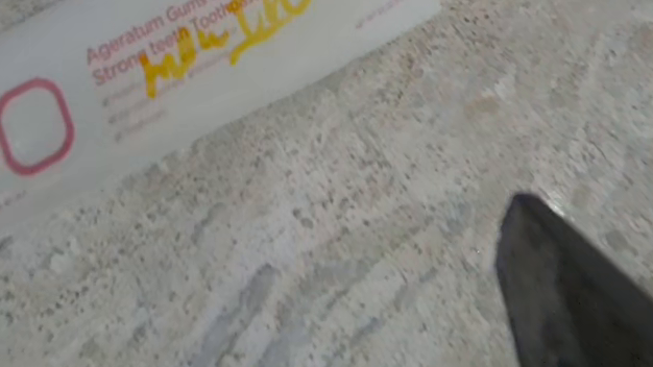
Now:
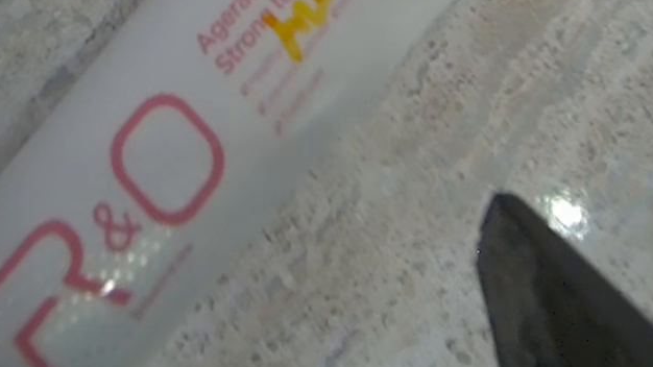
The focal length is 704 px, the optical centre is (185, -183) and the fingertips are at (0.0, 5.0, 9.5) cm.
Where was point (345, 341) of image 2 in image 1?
[210, 212]
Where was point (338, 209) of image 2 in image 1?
[202, 113]
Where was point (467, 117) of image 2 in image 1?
[305, 39]
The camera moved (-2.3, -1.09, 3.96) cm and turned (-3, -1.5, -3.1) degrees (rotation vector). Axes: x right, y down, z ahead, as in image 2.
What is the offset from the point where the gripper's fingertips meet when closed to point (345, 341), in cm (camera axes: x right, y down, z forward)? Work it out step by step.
Match in image 1: (210, 212)
Lens distortion: small
With the camera's turn undone = (210, 212) rotated by (3, 1.5, 3.1) degrees = (208, 166)
Shift in y = 166 - 341 = -175 px
Pixels from centre = 166 - (-183) = 349 px
Depth = (focal length * move down - pixels from centre * move ahead) / shift = (704 * (-1.09) - 349 * 3.96) / (-175) = (-767.36 - 1382.04) / (-175) = -2149.4 / (-175) = 12.3 cm
Right of the camera ~ 2.8 cm
Down from the camera ~ 8.6 cm
From the fingertips = (right, down, depth) - fingertips = (2.8, 8.6, 12.3) - (0.0, 5.0, 9.5) = (2.8, 3.6, 2.8) cm
If I closed now, would that point be between the fingertips? no
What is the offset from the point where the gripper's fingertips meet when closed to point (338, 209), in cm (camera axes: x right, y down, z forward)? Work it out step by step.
Match in image 1: (202, 113)
Lens distortion: small
With the camera's turn undone = (202, 113) rotated by (3, 1.5, 3.1) degrees = (205, 72)
Shift in y = 72 - 209 = -137 px
Pixels from centre = 72 - (-183) = 255 px
Depth = (focal length * move down - pixels from centre * move ahead) / shift = (704 * (-1.09) - 255 * 3.96) / (-137) = (-767.36 - 1009.8) / (-137) = -1777.16 / (-137) = 13.0 cm
Right of the camera ~ 2.8 cm
Down from the camera ~ 6.8 cm
From the fingertips = (right, down, depth) - fingertips = (2.8, 6.8, 13.0) - (0.0, 5.0, 9.5) = (2.8, 1.8, 3.5) cm
If I closed now, would that point be between the fingertips? no
